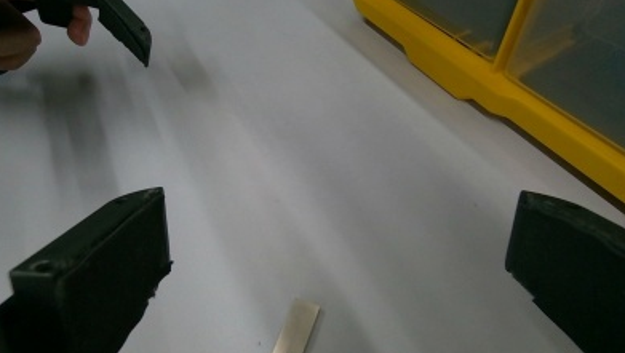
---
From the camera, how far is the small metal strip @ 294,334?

Approximately 152 millimetres

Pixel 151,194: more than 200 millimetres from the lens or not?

No

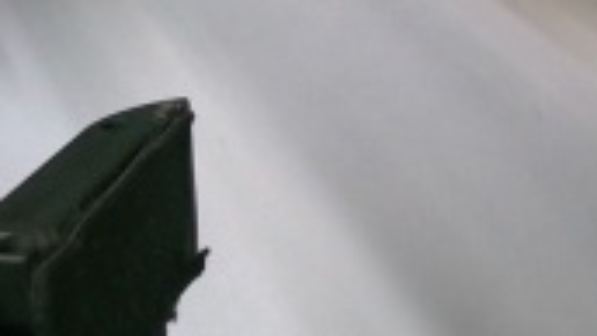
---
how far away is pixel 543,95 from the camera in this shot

Approximately 240 millimetres

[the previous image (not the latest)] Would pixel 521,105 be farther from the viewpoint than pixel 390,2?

No

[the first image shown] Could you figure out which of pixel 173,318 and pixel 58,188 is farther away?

Pixel 58,188

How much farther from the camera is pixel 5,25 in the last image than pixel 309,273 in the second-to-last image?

150 millimetres

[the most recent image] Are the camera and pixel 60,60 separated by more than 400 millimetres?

No

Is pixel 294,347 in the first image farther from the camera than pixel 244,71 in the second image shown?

No

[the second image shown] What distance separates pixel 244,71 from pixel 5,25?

Approximately 110 millimetres

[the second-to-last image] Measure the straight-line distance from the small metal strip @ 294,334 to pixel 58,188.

Approximately 179 millimetres

